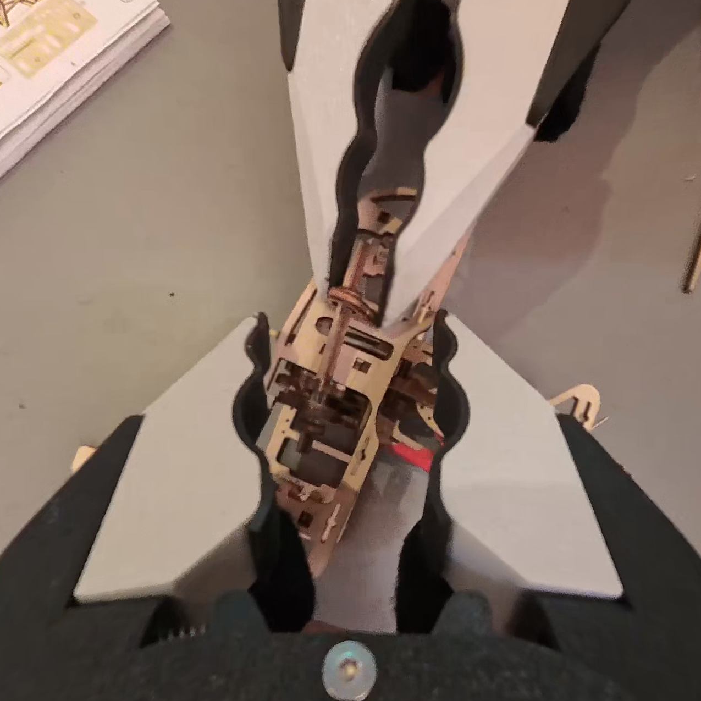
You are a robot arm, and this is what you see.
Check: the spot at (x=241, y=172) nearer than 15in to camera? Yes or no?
yes

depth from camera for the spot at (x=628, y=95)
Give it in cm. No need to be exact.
Somewhere near 21cm.

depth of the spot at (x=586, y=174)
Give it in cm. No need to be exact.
The depth is 20cm.

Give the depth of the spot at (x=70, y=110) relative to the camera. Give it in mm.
About 208mm.

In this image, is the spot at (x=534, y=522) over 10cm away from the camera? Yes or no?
no

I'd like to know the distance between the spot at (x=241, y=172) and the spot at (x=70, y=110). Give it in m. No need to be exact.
About 0.08m apart.

